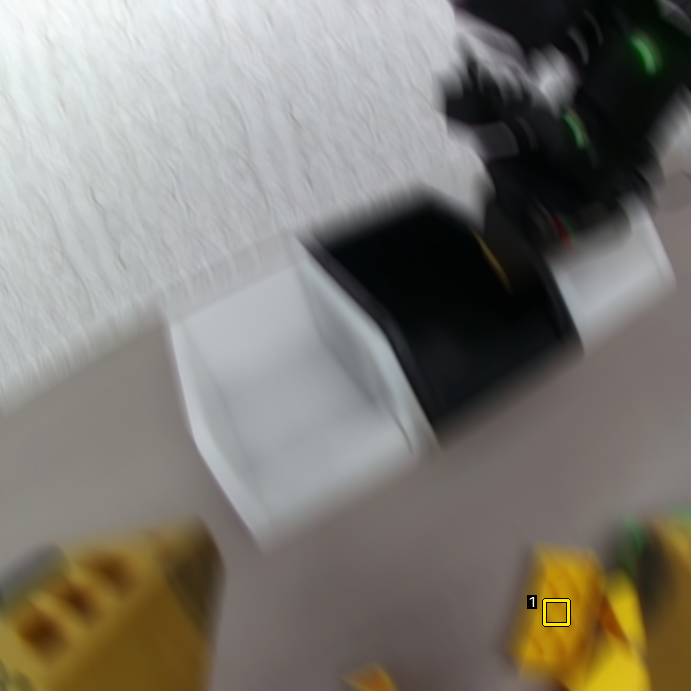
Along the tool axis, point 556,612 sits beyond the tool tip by 5.3 centimetres.
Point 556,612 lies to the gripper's right.
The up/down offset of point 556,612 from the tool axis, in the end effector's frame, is 13.1 centimetres down.
